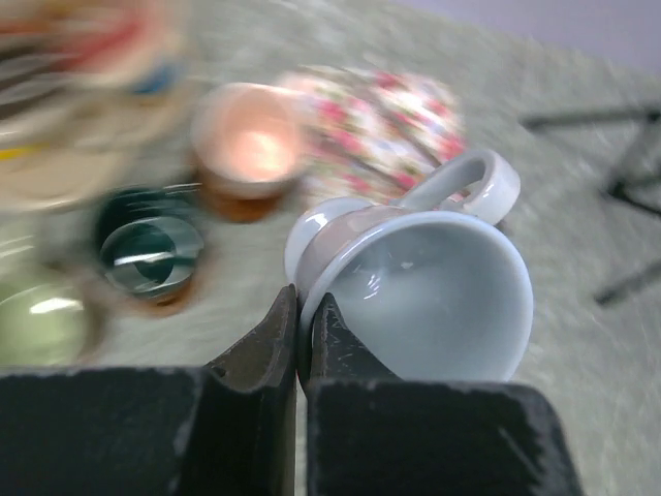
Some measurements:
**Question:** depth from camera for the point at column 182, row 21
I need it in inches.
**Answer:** roughly 17.3 inches

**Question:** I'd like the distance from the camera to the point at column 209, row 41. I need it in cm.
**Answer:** roughly 44.6 centimeters

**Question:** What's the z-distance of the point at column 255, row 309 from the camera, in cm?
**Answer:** roughly 42.2 centimeters

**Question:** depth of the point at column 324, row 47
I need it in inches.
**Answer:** roughly 19.3 inches

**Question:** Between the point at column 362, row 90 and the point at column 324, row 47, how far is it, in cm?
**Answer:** roughly 6.9 centimeters

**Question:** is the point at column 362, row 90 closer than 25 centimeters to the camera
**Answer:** no

